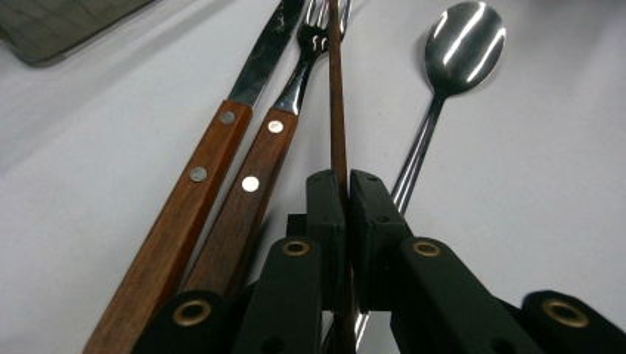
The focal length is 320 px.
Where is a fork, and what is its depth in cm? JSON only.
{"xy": [217, 269], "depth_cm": 9.9}
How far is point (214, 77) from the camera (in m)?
0.148
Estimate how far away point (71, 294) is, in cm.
10.1
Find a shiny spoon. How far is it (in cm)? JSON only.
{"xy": [468, 33], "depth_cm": 14.9}
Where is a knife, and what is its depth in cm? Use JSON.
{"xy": [152, 276], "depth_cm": 9.6}
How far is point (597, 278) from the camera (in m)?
0.112
